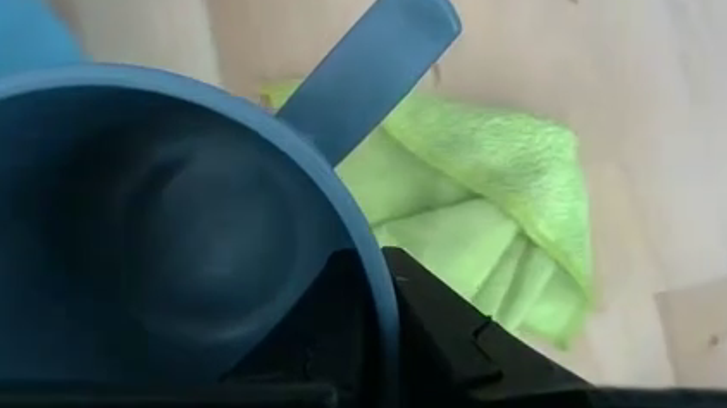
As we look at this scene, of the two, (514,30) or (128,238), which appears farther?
(514,30)

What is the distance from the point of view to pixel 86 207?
13.0cm

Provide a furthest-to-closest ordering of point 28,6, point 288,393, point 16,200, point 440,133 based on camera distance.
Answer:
1. point 440,133
2. point 28,6
3. point 16,200
4. point 288,393

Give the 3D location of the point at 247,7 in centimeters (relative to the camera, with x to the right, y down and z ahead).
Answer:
(-7.2, -12.0, 33.1)

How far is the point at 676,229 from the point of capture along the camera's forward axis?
13.93 inches

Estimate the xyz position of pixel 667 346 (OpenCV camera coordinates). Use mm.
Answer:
(188, 89, 366)

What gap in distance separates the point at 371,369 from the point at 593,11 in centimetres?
31.5

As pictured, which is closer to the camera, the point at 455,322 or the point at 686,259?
the point at 455,322

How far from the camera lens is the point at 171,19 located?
1.090 ft

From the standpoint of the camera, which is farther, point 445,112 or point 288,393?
point 445,112

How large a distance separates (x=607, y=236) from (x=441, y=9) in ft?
0.943

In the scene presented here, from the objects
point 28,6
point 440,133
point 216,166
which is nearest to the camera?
point 216,166

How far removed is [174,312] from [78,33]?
0.876 ft

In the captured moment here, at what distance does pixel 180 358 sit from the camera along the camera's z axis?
0.460 feet

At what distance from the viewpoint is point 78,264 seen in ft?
0.433

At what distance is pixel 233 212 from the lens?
0.143 m

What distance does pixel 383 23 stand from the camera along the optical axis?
105 millimetres

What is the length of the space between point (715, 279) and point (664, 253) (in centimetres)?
3.5

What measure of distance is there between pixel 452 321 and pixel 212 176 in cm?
8.5

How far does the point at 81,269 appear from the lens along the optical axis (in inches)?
5.23

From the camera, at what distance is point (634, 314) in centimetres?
36.2

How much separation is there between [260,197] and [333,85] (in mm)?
46

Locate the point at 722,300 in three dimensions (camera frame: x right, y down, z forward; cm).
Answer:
(21.9, 5.9, 36.1)
